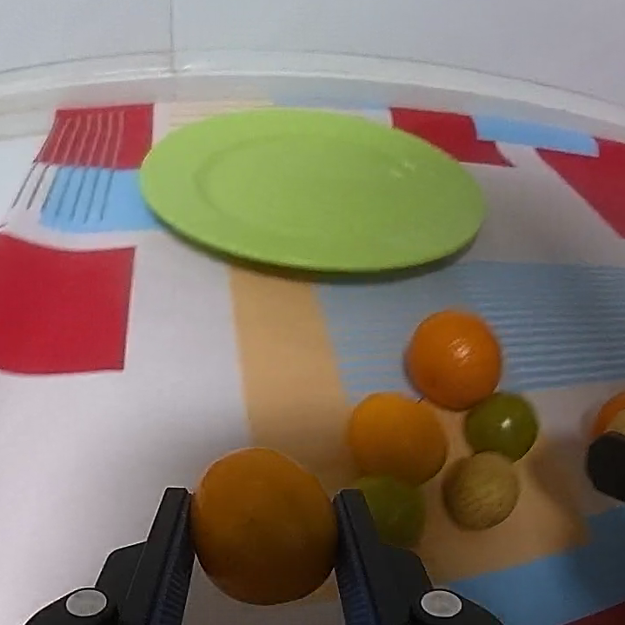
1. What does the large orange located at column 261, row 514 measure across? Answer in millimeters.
about 29 millimeters
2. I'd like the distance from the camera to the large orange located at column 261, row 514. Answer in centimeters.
about 9.9 centimeters
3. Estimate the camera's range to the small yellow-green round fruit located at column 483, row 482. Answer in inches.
about 6.5 inches
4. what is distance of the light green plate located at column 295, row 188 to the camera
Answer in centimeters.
about 32.9 centimeters
